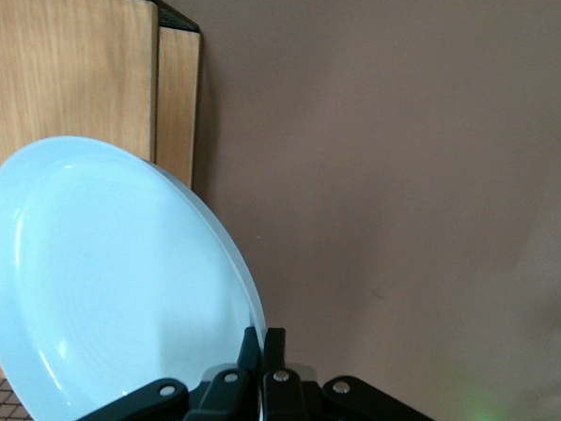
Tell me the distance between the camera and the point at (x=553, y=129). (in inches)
15.7in
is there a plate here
Yes
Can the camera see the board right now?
Yes
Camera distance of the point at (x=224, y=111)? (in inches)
15.2in
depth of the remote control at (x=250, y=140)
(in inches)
I'd need a view that shows the remote control, and this one doesn't.
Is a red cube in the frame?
No
